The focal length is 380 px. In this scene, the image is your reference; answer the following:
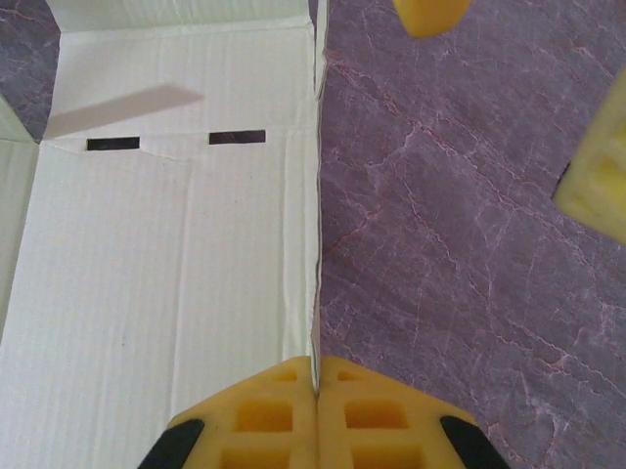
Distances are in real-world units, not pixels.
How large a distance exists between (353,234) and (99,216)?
0.10 metres

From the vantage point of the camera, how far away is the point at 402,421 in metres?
0.07

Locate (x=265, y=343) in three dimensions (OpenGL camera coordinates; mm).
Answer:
(-17, -37, -125)

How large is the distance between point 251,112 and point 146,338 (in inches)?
3.48

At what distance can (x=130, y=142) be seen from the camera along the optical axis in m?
0.14

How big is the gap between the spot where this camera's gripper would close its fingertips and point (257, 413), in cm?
2.4

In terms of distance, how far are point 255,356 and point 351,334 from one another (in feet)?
0.16

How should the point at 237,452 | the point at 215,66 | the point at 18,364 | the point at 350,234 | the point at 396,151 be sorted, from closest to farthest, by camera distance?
the point at 237,452
the point at 18,364
the point at 215,66
the point at 350,234
the point at 396,151

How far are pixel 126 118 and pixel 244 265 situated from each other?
0.232 ft

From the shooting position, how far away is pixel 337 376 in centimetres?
8.0

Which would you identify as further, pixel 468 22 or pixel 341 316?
pixel 468 22

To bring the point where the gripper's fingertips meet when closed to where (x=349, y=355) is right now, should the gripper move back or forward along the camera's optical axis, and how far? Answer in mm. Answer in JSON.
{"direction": "forward", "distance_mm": 63}

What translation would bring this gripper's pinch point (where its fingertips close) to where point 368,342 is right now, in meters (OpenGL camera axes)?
(0.021, -0.011, -0.067)

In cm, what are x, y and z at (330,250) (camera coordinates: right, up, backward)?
(0.6, -0.8, -16.5)

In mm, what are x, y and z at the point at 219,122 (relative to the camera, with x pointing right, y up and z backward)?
(-37, 41, -143)

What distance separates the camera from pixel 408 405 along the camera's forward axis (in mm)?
68

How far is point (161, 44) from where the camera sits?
150 mm

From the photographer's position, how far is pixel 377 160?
18.5cm

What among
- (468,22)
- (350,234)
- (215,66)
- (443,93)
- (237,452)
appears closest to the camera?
(237,452)

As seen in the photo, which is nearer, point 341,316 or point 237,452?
point 237,452

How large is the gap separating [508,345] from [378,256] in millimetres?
79

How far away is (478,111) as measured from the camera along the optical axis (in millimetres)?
217

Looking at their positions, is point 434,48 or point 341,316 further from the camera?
point 434,48

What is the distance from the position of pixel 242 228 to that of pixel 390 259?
2.87 inches

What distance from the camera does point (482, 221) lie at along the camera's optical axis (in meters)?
0.20

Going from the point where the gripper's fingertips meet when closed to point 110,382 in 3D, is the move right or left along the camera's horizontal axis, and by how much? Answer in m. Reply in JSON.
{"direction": "left", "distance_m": 0.065}

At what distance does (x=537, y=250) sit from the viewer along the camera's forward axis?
0.674ft
